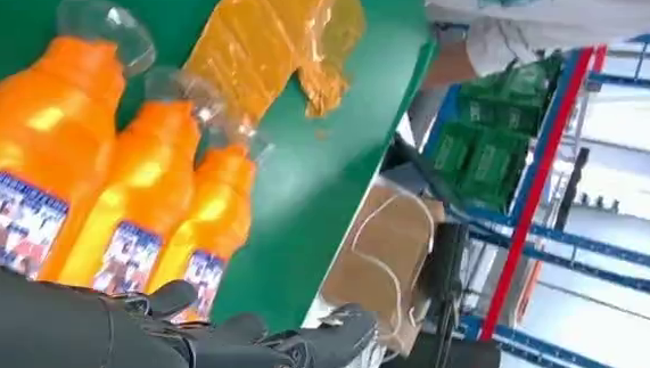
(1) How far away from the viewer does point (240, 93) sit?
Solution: 0.470 m
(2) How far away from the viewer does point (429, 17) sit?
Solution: 0.911 m
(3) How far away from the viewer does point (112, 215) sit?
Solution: 0.324 m
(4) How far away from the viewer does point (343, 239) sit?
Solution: 0.827 m
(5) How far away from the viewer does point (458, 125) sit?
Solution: 2.999 m
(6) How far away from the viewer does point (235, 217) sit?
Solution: 0.424 m
